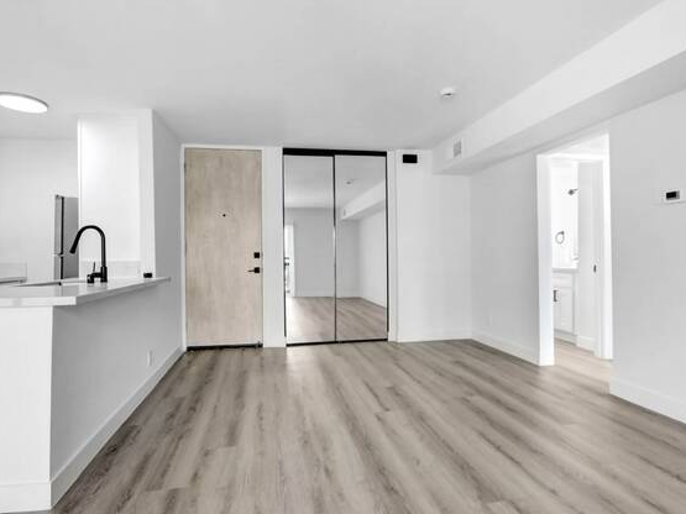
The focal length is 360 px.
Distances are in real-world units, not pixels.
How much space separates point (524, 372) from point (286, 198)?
344cm

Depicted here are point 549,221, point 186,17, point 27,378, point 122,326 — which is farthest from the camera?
point 549,221

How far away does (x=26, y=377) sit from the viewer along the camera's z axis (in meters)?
1.59

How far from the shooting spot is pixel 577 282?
184 inches

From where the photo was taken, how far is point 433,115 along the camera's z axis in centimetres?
364

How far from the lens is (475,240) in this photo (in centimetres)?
495

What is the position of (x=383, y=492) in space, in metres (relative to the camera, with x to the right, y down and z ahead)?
(0.19, 1.13, 1.74)

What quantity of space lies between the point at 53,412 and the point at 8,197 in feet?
11.7

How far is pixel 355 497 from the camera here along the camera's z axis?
5.60 feet

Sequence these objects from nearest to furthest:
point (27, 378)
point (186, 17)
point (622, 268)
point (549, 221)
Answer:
point (27, 378) < point (186, 17) < point (622, 268) < point (549, 221)

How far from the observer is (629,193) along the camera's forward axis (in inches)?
115

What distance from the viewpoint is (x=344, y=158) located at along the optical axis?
16.0 ft

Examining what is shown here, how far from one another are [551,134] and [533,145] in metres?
0.37

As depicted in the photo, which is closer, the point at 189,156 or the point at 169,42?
the point at 169,42

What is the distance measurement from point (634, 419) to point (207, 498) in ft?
9.15

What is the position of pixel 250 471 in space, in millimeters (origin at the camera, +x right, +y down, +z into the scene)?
(-497, 1141, 1911)

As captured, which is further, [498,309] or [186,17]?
[498,309]

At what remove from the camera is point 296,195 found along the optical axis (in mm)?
5346

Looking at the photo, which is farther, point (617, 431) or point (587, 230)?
point (587, 230)

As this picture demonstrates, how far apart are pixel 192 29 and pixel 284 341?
11.5 feet

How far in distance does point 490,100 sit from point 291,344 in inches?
139

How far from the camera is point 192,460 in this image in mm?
2009

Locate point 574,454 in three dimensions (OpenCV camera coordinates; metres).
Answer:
(1.31, 1.12, 2.11)
